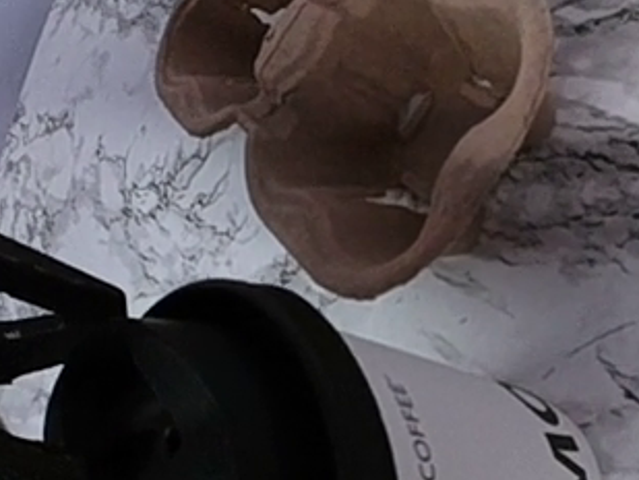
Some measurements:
Which object lies further away from the lens, the spot at pixel x=102, y=25 or the spot at pixel x=131, y=292? My answer is the spot at pixel x=102, y=25.
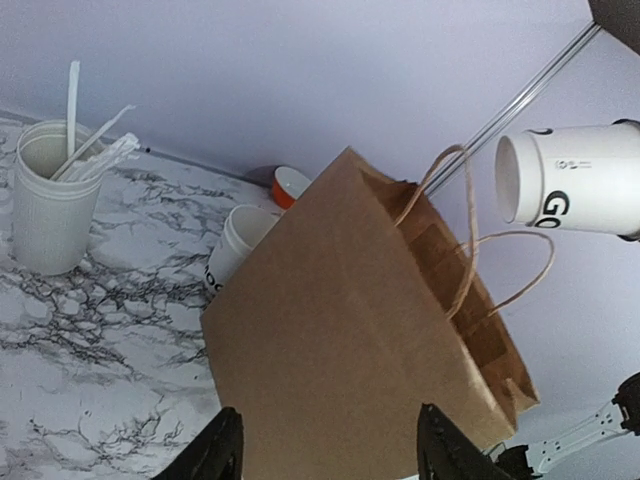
Which object lies further away from the lens, the spot at pixel x=409, y=337 or the spot at pixel x=79, y=235? My answer is the spot at pixel x=79, y=235.
